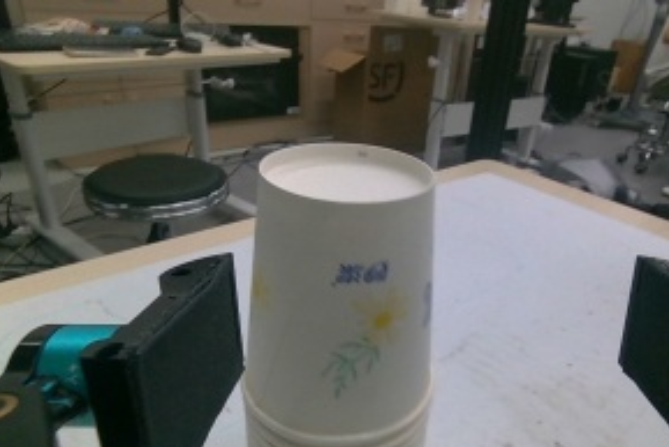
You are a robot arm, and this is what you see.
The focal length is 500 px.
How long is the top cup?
0.095 metres
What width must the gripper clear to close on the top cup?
0.054 metres
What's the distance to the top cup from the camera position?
0.152 metres
